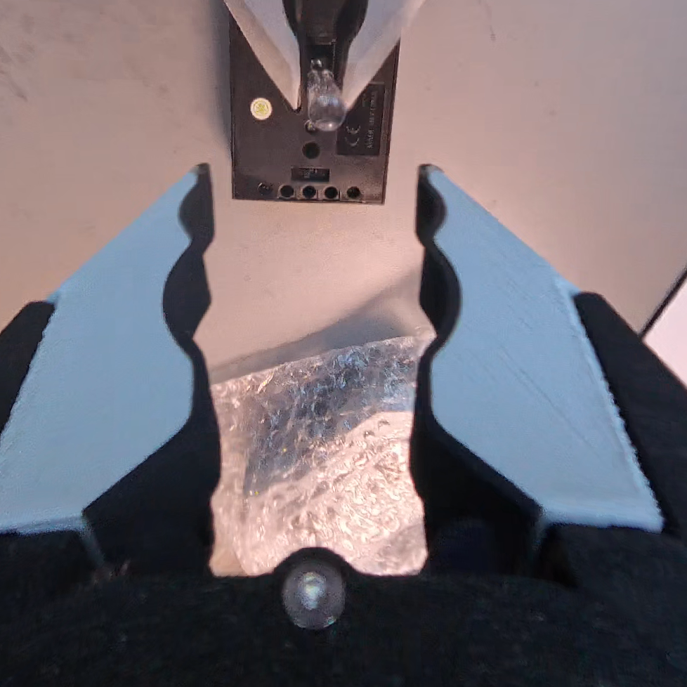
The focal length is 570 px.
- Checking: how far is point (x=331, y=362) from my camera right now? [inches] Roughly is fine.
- 10in
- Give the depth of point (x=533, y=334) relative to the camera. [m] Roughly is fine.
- 0.09m
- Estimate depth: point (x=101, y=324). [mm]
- 86mm
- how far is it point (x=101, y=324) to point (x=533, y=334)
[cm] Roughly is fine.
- 7cm
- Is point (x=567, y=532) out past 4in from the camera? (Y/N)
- N
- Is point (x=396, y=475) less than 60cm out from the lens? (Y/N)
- Y
